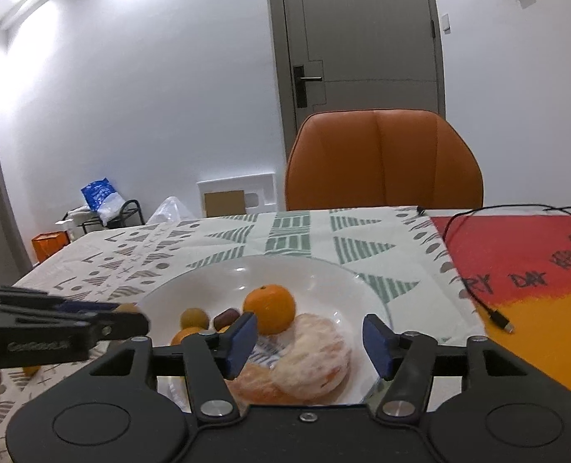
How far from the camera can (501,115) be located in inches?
35.10

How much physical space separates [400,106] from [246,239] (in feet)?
4.639

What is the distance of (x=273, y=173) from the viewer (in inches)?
67.60

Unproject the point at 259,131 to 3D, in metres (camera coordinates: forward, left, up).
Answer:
(1.638, 0.149, 0.549)

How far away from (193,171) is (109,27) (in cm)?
120.7

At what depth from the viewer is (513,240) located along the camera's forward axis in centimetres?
33.8

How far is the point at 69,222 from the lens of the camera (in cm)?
176.7

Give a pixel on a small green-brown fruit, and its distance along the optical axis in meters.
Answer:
[193, 318], 0.237 meters

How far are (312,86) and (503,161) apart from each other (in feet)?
3.316

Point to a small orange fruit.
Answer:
[30,370]

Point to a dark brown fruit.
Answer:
[227, 318]

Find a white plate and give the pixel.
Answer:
(341, 278)

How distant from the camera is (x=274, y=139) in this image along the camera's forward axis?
164.3cm

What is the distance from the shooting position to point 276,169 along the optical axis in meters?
1.706

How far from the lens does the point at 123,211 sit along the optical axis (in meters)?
1.811

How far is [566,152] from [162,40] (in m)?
1.975

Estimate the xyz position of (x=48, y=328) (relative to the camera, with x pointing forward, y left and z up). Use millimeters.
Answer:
(100, 104, -40)

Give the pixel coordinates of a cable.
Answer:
(495,315)

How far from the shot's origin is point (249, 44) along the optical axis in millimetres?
1452

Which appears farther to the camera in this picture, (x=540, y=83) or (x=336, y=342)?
(x=540, y=83)

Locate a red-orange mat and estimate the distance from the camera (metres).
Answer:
(549, 278), 0.249 metres

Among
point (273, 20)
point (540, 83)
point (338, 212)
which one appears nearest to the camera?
point (338, 212)

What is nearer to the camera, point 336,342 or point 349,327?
point 336,342
